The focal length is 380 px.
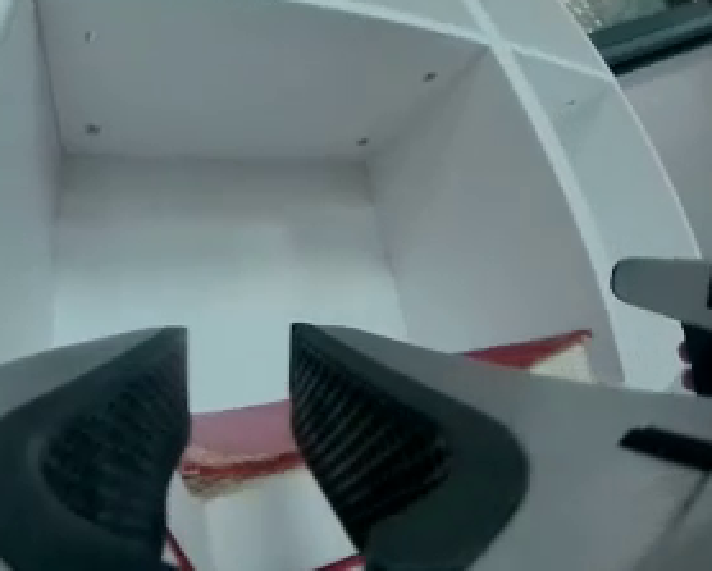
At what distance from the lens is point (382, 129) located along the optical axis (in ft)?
1.532

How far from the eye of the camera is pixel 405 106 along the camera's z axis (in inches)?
16.81

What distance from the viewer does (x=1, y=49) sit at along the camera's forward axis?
0.374 ft

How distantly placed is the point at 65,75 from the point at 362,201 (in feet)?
1.338

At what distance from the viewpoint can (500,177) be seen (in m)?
0.381

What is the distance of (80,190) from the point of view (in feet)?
1.148

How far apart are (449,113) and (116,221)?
1.294ft

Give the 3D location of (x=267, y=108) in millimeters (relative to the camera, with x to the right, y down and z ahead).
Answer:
(-86, -178, 362)

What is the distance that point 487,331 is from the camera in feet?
1.420

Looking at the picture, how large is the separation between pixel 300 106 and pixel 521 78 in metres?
0.231

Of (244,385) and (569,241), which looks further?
(244,385)

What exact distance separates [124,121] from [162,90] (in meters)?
0.066

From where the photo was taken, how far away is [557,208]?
34.1 cm

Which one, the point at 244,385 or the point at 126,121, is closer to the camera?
the point at 126,121

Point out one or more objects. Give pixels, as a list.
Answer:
- book (252, 508)

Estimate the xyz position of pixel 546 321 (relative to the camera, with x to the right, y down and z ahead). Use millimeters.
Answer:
(173, 39, 370)

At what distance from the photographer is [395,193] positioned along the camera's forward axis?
0.517 metres

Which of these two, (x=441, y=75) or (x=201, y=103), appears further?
(x=441, y=75)
